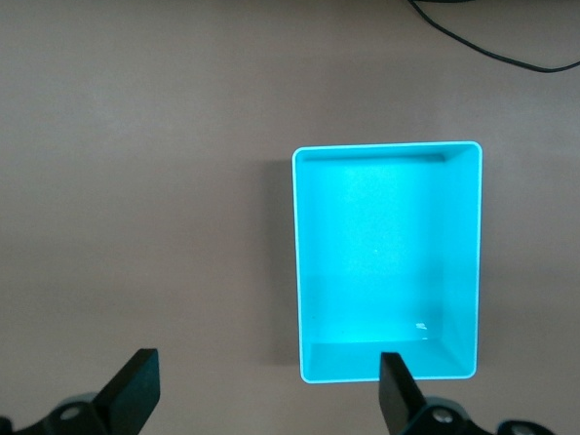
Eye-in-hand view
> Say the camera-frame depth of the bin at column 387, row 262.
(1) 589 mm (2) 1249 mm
(1)
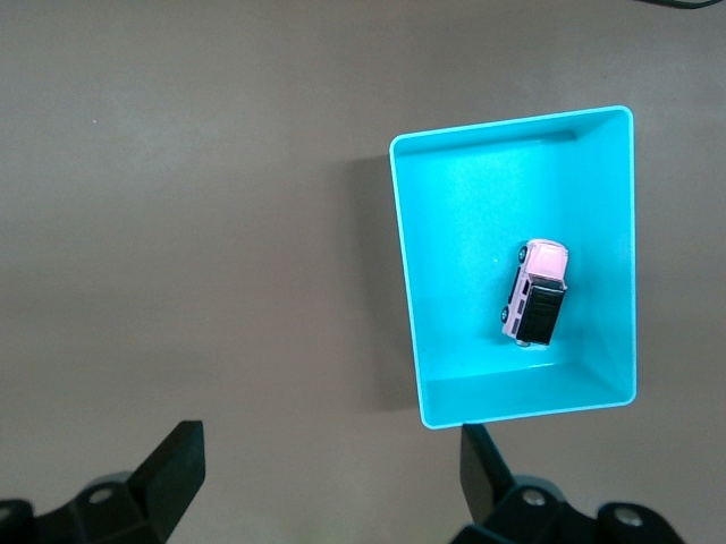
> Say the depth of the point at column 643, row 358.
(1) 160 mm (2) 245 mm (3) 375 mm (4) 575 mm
(4)
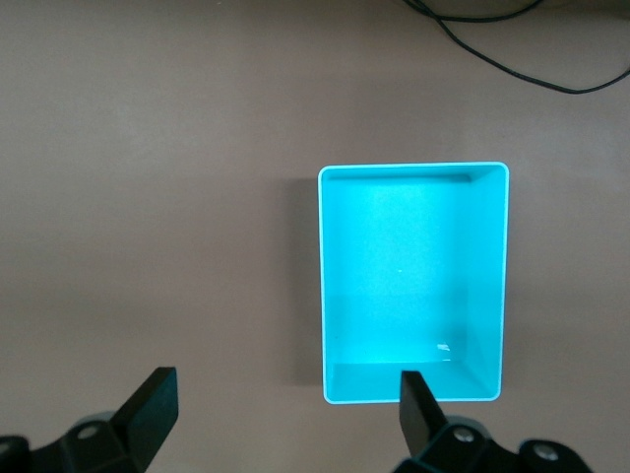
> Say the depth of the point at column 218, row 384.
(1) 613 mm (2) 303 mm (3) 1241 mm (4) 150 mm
(1)
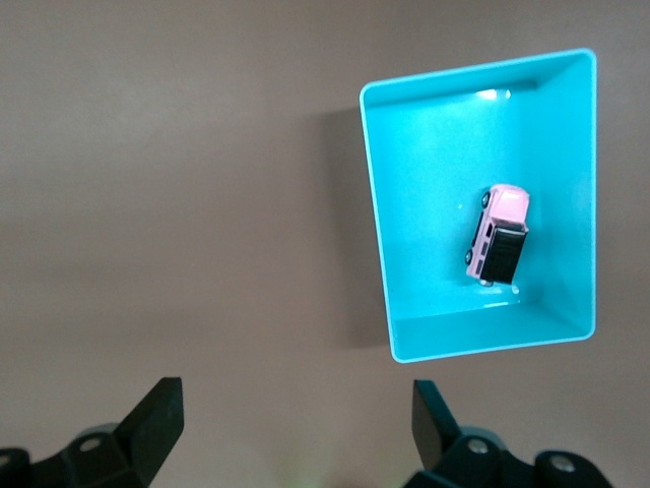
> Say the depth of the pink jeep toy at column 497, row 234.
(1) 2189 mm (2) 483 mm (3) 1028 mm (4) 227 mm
(2)
